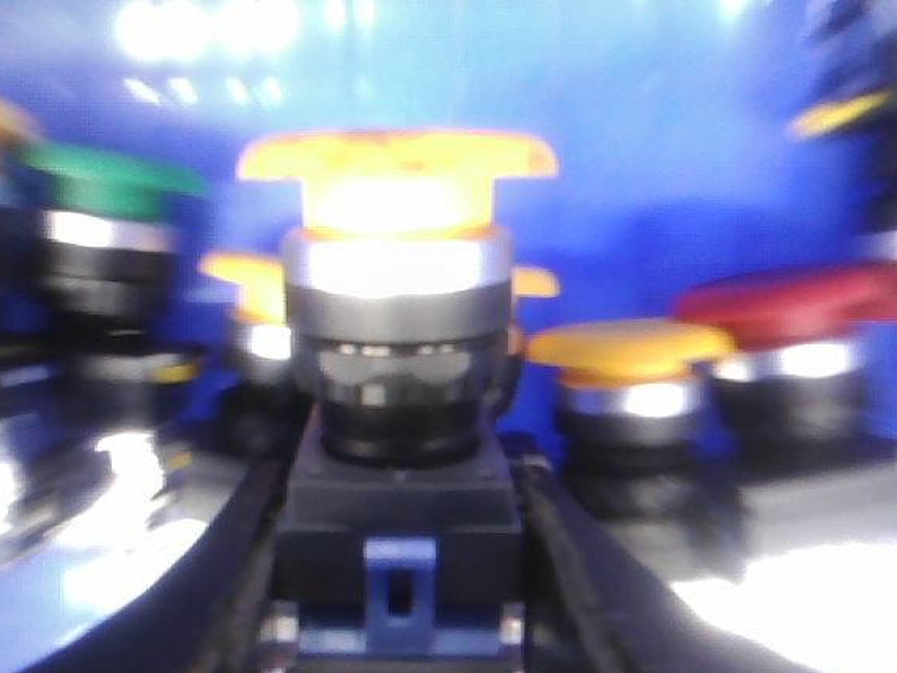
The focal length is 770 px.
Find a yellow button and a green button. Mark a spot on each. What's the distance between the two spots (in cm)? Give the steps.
Yellow button: pixel (611, 353), depth ≈ 14.5 cm
Green button: pixel (98, 181), depth ≈ 14.2 cm
Difference across the image ≈ 10.0 cm
Depth difference = 14.5 - 14.2 = 0.3 cm
Distance = sqrt(difference across the image^2 + depth difference^2) = sqrt(10.0^2 + 0.3^2) = 10.0 cm
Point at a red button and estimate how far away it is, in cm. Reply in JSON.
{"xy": [790, 305], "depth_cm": 14.2}
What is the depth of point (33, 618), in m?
0.184
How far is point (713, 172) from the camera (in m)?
0.171
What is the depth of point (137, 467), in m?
0.152
